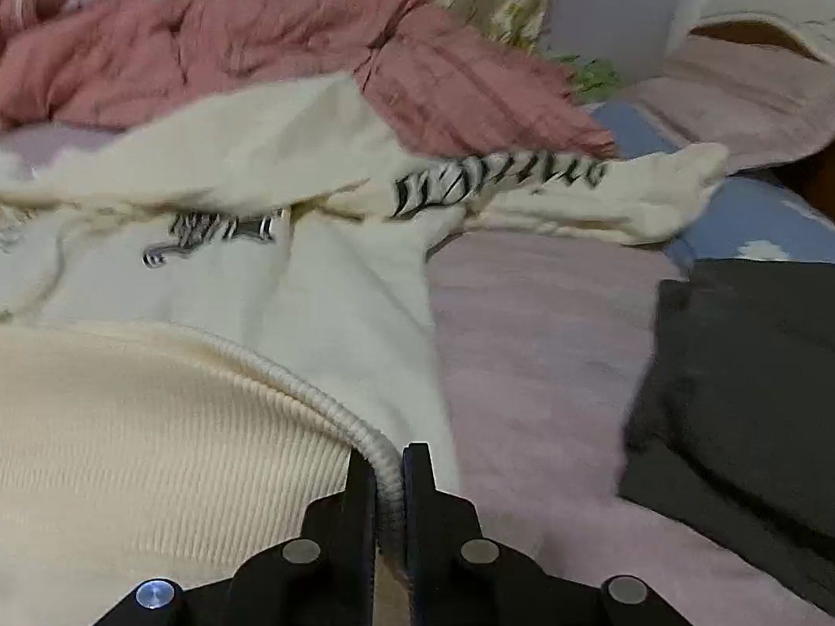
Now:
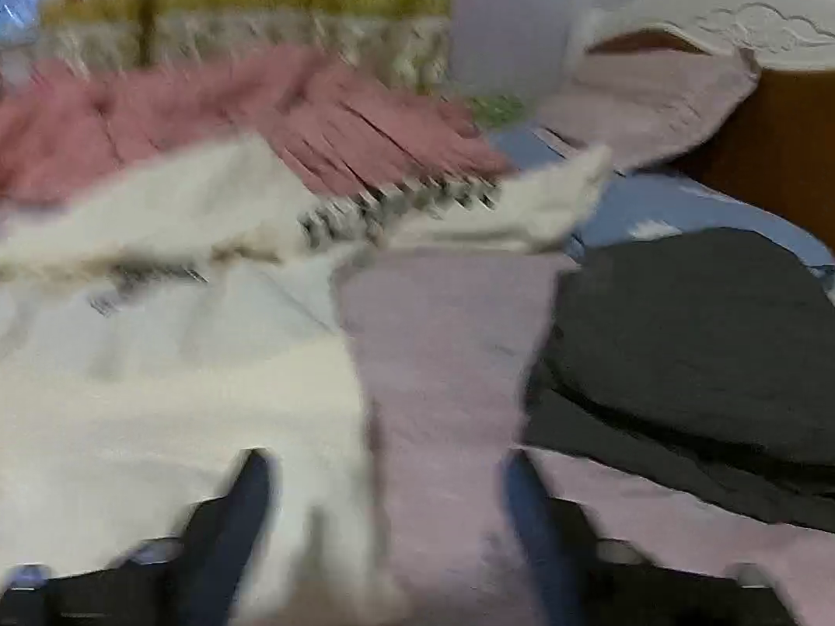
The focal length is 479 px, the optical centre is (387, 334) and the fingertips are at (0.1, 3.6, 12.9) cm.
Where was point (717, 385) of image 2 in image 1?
[828, 472]
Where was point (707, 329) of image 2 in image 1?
[824, 400]
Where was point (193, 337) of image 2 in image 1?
[259, 307]
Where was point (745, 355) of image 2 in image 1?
out of view
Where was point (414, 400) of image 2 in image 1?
[504, 420]
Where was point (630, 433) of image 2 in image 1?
[733, 506]
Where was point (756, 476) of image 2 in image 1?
[833, 566]
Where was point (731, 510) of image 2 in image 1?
[804, 598]
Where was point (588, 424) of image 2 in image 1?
[692, 488]
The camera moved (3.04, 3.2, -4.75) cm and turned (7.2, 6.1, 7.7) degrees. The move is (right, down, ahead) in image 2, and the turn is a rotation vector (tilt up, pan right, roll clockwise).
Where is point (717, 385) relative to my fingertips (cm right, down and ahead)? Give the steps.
In image 1: (828, 472)
Lens distortion: too large to triangulate
Depth by eye ≈ 22.6 cm
Right of the camera ≈ 19.0 cm
Down from the camera ≈ 2.9 cm
Offset = (right, down, depth) - fingertips = (19.0, 2.9, 22.6) - (0.1, 3.6, 12.9) = (18.9, -0.7, 9.7) cm
Between the fingers? no
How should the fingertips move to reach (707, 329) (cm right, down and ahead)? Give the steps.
In image 1: (824, 400)
Lens distortion: large, but it mostly cancels out here
Corrected for the turn = (824, 400) rotated by (-7.2, -6.1, -7.7) degrees = (753, 402)
Shift in y = 402 - 329 = 73 px
Pixels from centre = 402 - 334 = 68 px
Depth = (focal length * move down - pixels from centre * move ahead) / shift = (479 * 3.2 - 68 * (-4.75)) / 73 = (1532.8 - (-323)) / 73 = 1855.8 / 73 = 25.4 cm
Right of the camera ≈ 20.3 cm
Down from the camera ≈ -0.3 cm
Offset = (right, down, depth) - fingertips = (20.3, -0.3, 25.4) - (0.1, 3.6, 12.9) = (20.2, -3.9, 12.5) cm
Between the fingers? no
